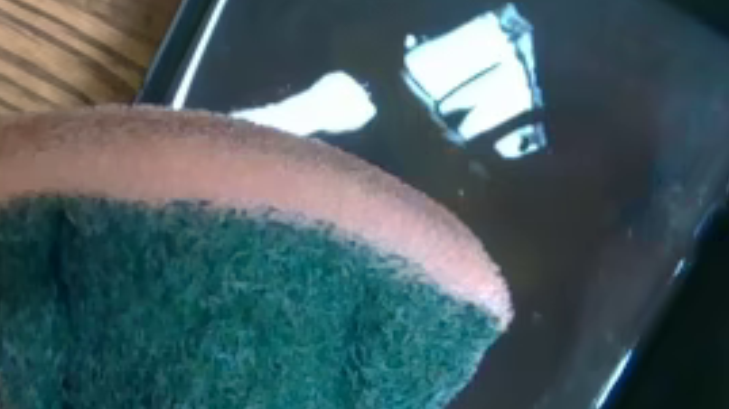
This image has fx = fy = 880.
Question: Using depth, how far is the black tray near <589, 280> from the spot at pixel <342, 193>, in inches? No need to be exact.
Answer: 9 inches

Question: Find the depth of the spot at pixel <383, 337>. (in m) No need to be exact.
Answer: 0.08 metres

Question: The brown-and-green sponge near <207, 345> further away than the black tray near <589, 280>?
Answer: no

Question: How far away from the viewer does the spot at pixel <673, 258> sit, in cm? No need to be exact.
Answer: 30 centimetres

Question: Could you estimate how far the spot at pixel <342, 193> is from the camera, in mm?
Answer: 82 millimetres

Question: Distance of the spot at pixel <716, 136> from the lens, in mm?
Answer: 298 millimetres

